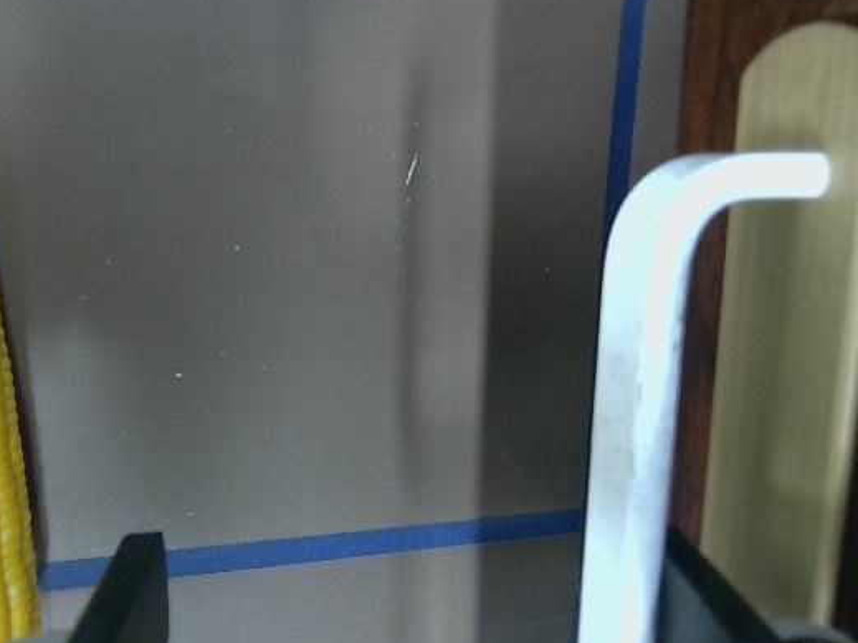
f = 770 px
1. gap between jaw tips and the white metal handle at <633, 399>?
A. 2.4 centimeters
B. 6.3 centimeters
C. 3.9 centimeters
B.
